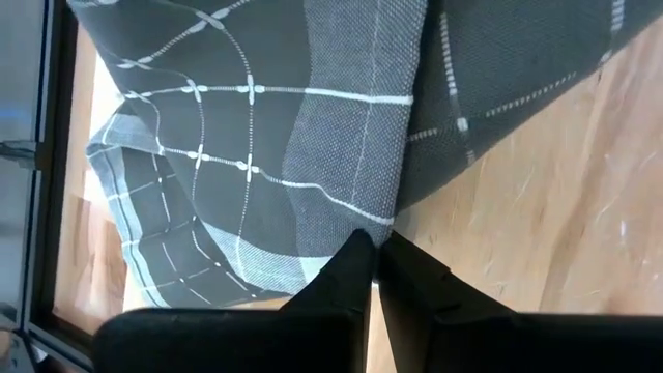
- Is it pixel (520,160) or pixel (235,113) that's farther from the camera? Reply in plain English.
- Pixel (520,160) is further.
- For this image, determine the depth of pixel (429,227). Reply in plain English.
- Roughly 19.9cm.
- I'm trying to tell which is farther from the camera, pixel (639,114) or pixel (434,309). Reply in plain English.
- Pixel (639,114), it's more distant.
